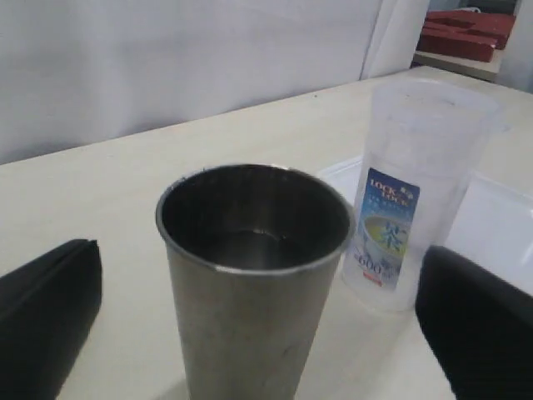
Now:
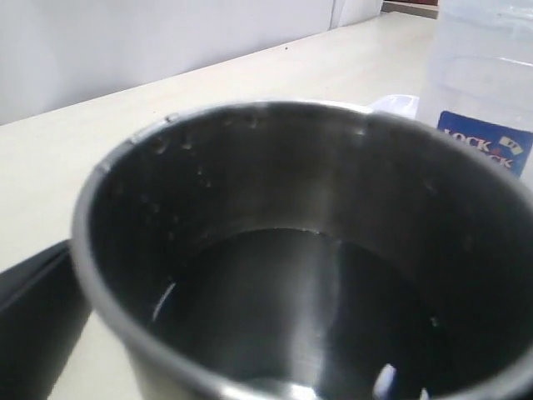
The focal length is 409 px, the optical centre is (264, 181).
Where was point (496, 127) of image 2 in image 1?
[399, 181]
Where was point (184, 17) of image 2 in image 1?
[231, 70]
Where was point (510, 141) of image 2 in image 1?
[405, 190]
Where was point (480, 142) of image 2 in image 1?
[390, 189]
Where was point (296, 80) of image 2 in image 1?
[317, 125]
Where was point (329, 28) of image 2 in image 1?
[359, 79]
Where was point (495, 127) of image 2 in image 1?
[398, 181]
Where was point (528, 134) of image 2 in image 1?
[416, 188]
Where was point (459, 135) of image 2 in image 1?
[379, 184]
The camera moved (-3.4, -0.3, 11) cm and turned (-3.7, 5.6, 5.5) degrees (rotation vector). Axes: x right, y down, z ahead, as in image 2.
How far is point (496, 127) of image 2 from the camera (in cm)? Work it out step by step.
Same point in image 1: (399, 181)
Lens distortion: small
With the camera's turn undone = (399, 181) rotated by (3.7, -5.6, -5.5) degrees = (354, 144)
Parallax in x = 354 − 496 = -142 px
Pixels from centre = 354 − 264 = 90 px
Depth = (focal length × move right − pixels from centre × move ahead) ÷ parallax = (409 × (-3.4) − 90 × 11) ÷ (-142) = (-1390.6 − 990) ÷ (-142) = -2380.6 ÷ (-142) = 16.8 cm
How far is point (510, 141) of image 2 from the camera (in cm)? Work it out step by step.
Same point in image 1: (405, 190)
Lens distortion: small
With the camera's turn undone = (405, 190) rotated by (3.7, -5.6, -5.5) degrees = (361, 152)
Parallax in x = 361 − 510 = -149 px
Pixels from centre = 361 − 264 = 97 px
Depth = (focal length × move right − pixels from centre × move ahead) ÷ parallax = (409 × (-3.4) − 97 × 11) ÷ (-149) = (-1390.6 − 1067) ÷ (-149) = -2457.6 ÷ (-149) = 16.5 cm
